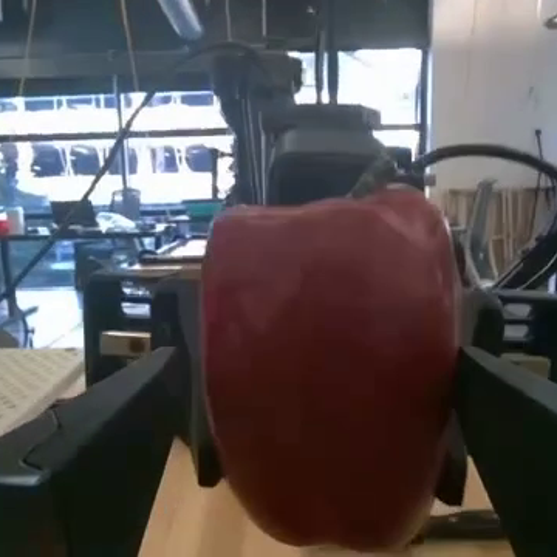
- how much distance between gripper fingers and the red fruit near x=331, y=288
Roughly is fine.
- 2cm.
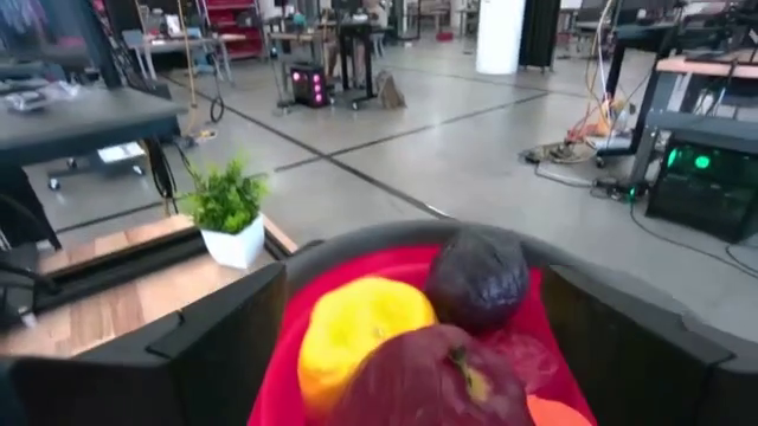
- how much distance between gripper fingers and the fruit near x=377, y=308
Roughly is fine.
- 9cm.
